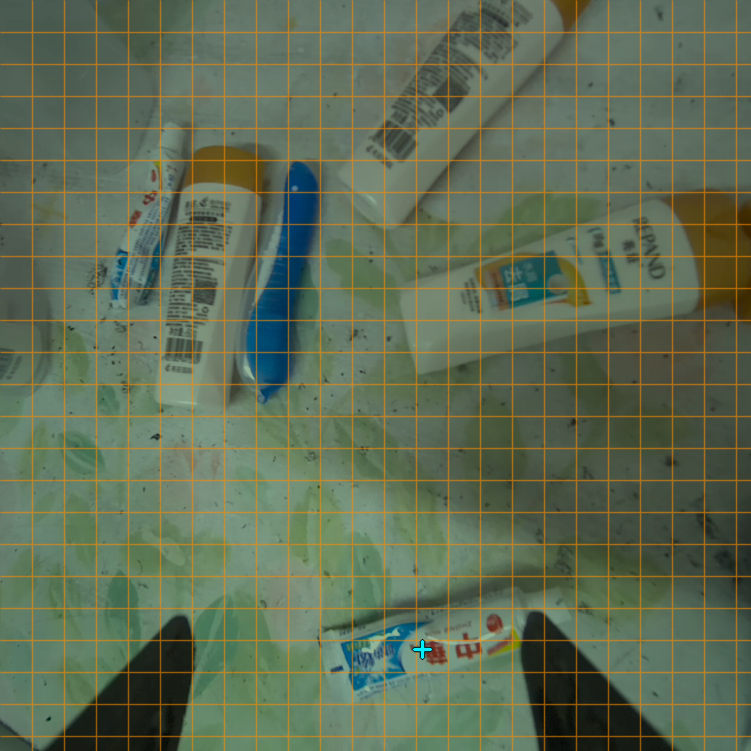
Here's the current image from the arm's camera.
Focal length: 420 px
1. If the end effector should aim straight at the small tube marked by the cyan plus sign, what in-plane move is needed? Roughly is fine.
Right by 3 centimeters, then down by 7 centimeters.
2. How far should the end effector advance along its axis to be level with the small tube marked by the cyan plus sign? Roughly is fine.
Roughly 5 centimeters.
